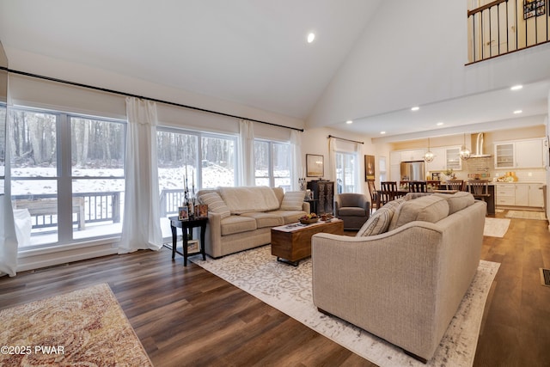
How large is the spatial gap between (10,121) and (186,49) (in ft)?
8.17

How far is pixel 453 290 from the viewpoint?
165 centimetres

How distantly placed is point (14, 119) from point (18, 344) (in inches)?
113

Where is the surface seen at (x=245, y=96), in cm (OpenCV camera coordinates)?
(-64, -189, 528)

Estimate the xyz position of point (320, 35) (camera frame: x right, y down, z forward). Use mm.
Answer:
(904, -2963, 4871)

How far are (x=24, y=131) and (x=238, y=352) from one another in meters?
3.89

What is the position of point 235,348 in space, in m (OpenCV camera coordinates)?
(-0.26, 1.10, 1.62)

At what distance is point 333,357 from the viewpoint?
4.92 ft

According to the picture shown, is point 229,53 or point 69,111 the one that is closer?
point 69,111

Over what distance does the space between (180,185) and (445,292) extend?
4.27 metres

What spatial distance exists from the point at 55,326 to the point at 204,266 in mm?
1503

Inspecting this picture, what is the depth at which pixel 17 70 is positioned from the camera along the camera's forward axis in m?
3.03

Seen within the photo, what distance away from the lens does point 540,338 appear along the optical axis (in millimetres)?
1644

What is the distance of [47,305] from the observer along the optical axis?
219cm

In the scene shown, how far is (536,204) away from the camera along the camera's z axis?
710 centimetres

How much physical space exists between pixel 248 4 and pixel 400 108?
135 inches

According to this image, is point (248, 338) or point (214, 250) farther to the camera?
point (214, 250)

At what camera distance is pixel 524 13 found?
13.8ft

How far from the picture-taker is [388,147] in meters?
10.3

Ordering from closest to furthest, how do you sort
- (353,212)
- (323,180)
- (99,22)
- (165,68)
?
(99,22) → (165,68) → (353,212) → (323,180)

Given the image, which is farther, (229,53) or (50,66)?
(229,53)

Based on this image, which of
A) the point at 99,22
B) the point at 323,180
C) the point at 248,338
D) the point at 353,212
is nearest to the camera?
the point at 248,338

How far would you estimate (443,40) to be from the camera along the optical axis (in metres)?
4.39
